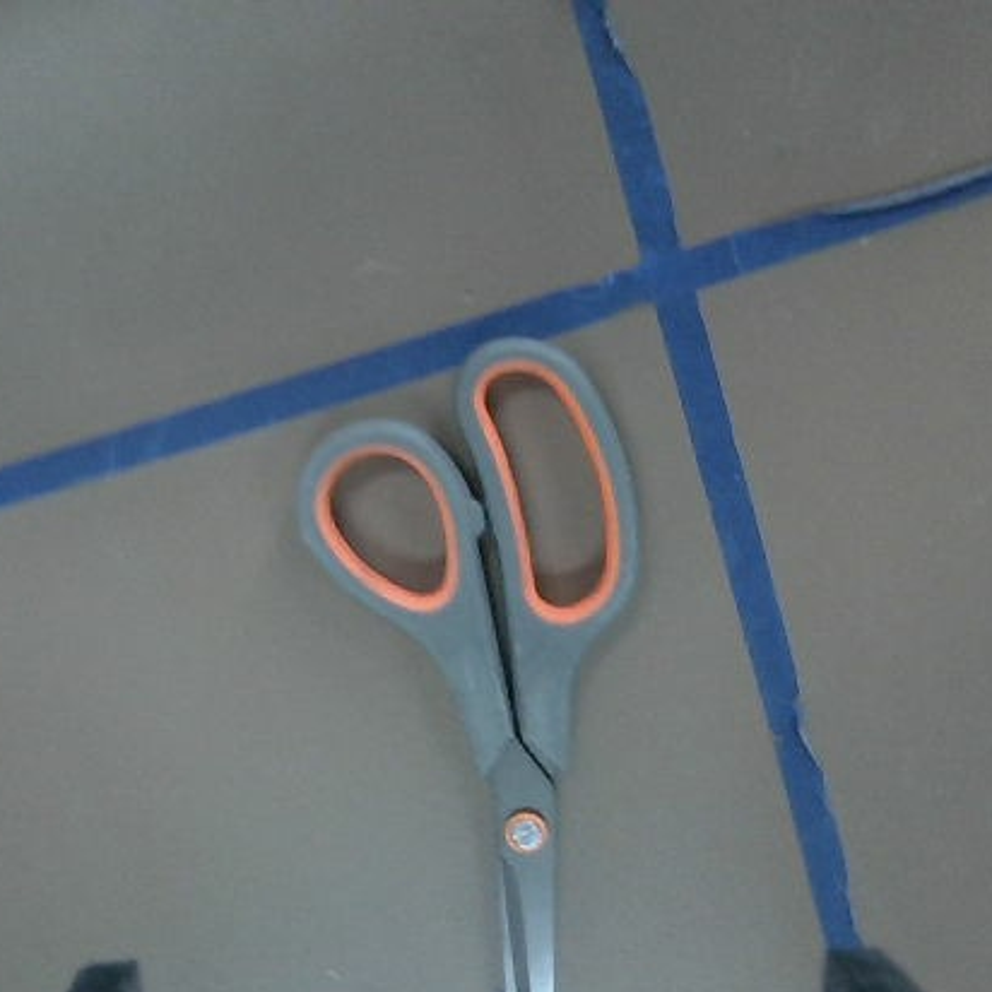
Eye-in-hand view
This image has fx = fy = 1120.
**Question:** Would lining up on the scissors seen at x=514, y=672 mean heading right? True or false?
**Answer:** true

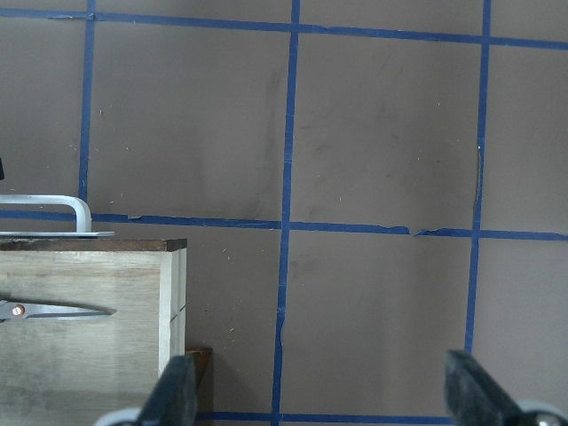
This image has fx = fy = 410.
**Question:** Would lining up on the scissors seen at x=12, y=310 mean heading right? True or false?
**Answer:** false

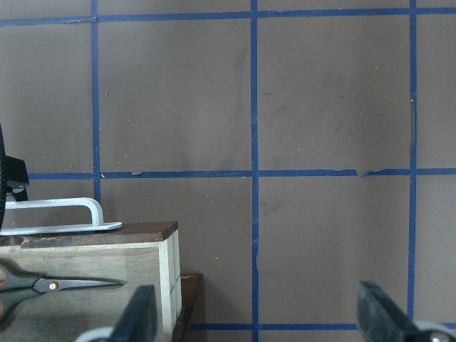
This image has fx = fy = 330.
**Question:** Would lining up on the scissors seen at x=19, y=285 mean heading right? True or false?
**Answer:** false

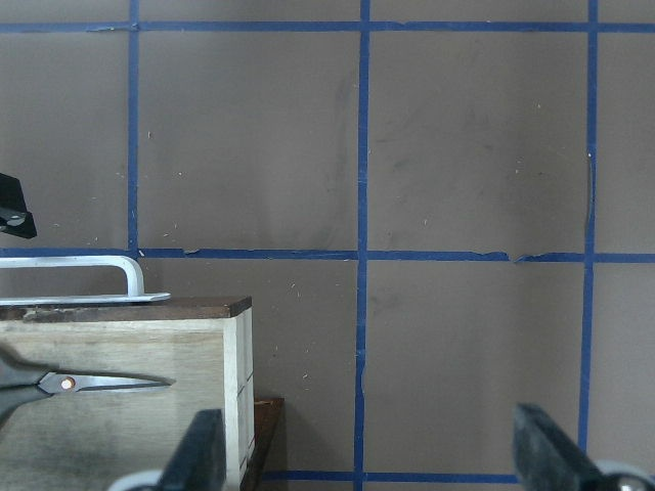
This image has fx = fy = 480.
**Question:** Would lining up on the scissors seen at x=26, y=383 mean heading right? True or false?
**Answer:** false

